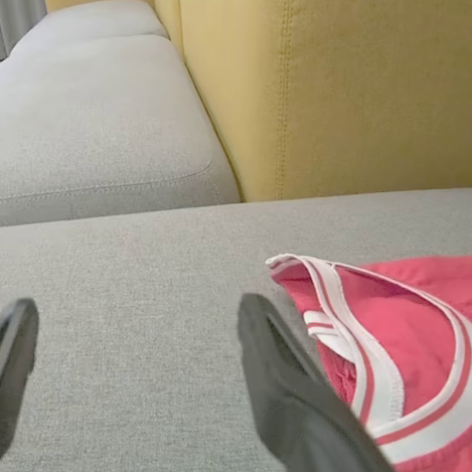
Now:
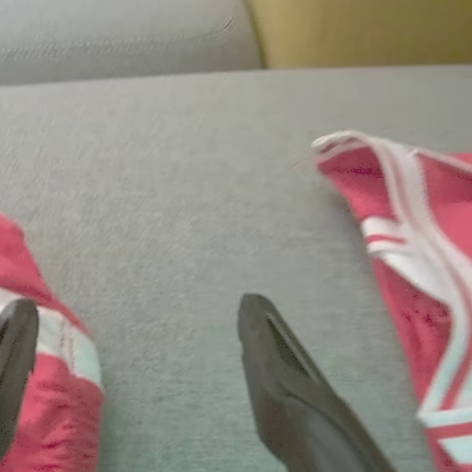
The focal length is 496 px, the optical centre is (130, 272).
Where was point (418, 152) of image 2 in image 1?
[337, 265]
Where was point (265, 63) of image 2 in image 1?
[241, 195]
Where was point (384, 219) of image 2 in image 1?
[317, 312]
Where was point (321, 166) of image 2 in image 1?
[274, 277]
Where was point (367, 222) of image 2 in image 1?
[306, 314]
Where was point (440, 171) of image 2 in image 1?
[355, 277]
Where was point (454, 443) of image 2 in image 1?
hidden
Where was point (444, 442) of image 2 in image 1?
hidden
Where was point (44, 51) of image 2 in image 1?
[61, 193]
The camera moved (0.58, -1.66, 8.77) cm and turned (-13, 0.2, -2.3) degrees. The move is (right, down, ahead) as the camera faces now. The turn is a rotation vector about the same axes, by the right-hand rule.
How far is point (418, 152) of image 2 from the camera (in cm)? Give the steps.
Same point in image 1: (337, 265)
Lens distortion: small
Corrected for the turn = (337, 265) rotated by (13, -0.2, 2.3) degrees = (343, 159)
Parallax in x = 343 - 418 = -75 px
Pixels from centre = 343 - 130 = 213 px
Depth = (focal length * move right - pixels from centre * move ahead) / parallax = (496 * 0.58 - 213 * 8.77) / (-75) = (287.68 - 1868.01) / (-75) = -1580.33 / (-75) = 21.1 cm
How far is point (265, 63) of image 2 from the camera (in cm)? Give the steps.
Same point in image 1: (241, 195)
Lens distortion: small
Corrected for the turn = (241, 195) rotated by (13, -0.2, 2.3) degrees = (252, 78)
Parallax in y = 78 - 63 = 15 px
Pixels from centre = 78 - 272 = -194 px
Depth = (focal length * move down - pixels from centre * move ahead) / parallax = (496 * (-1.66) - (-194) * 8.77) / 15 = (-823.36 - (-1701.38)) / 15 = 878.02 / 15 = 58.5 cm
